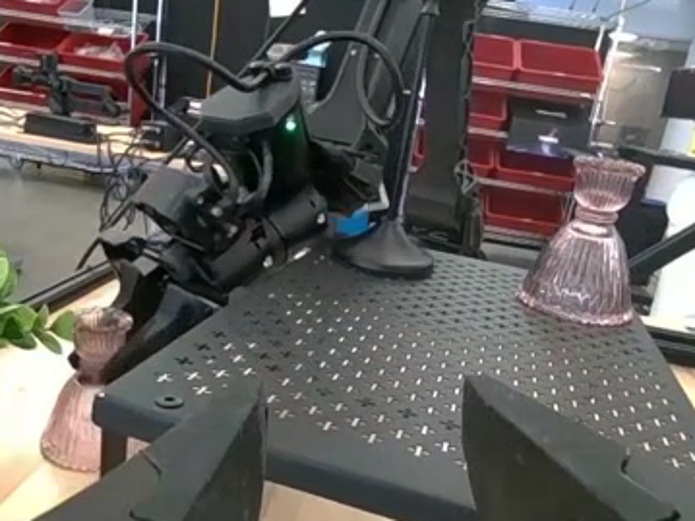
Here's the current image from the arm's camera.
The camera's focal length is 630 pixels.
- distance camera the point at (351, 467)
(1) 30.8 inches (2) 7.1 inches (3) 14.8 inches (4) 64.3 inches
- (2) 7.1 inches
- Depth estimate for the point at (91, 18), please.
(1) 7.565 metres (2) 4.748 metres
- (2) 4.748 metres
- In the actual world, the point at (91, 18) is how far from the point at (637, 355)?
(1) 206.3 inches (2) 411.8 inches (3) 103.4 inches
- (1) 206.3 inches
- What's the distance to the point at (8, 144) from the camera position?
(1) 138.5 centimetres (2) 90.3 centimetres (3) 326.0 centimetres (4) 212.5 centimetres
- (4) 212.5 centimetres
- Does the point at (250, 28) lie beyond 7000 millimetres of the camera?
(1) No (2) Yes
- (1) No
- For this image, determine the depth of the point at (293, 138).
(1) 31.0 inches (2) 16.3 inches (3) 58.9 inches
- (2) 16.3 inches
